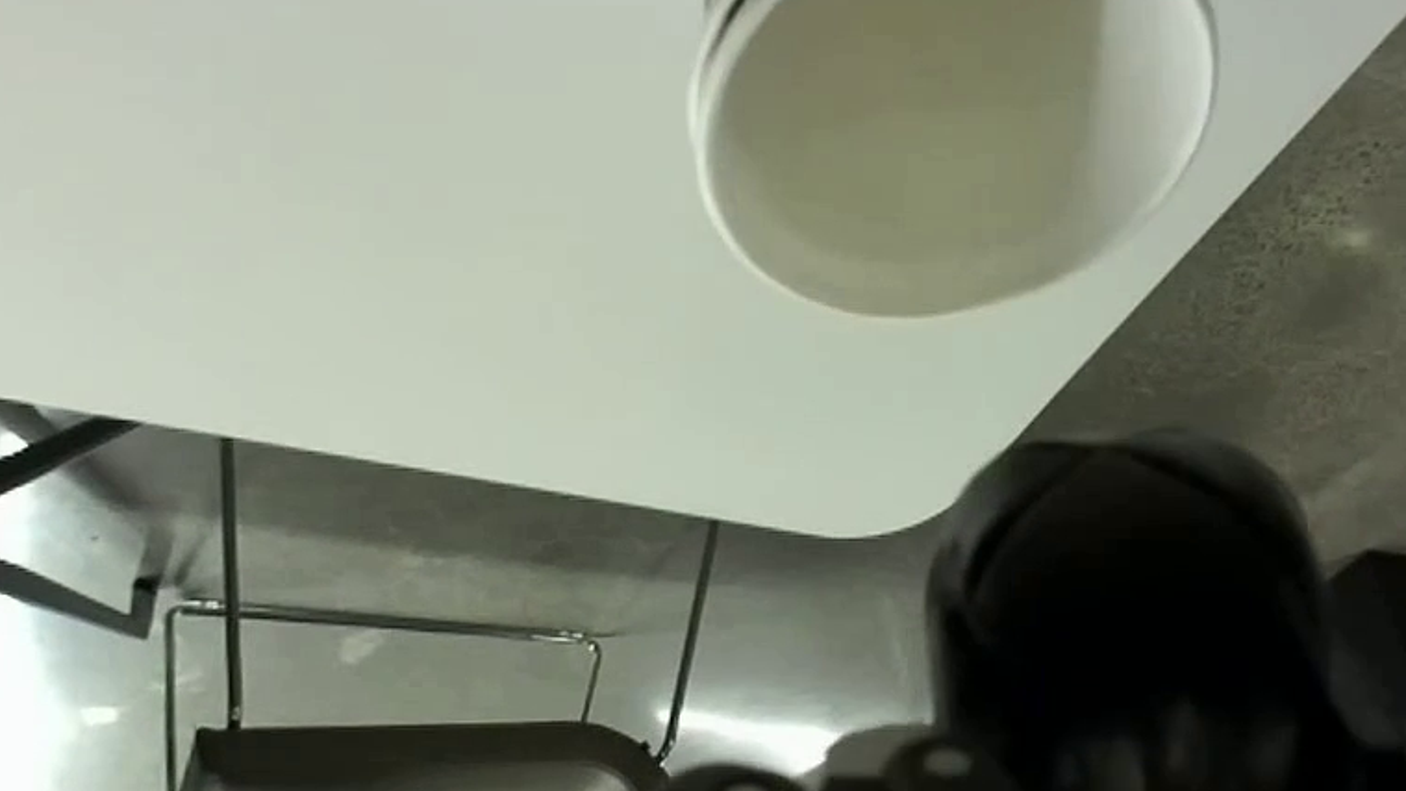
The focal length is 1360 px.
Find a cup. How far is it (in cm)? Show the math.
Pixel: (958, 50)
Opposite edges: (690, 101), (1210, 101)
Size in pixels = 1210 − 690 = 520 px
Physical size ≈ 8.6 cm
Distance from the camera = focal length × physical size / size in pixels = 1360 × 8.6 / 520 = 22.5 cm
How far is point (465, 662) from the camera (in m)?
2.000
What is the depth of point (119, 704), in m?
1.992
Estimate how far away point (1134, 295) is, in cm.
44.4
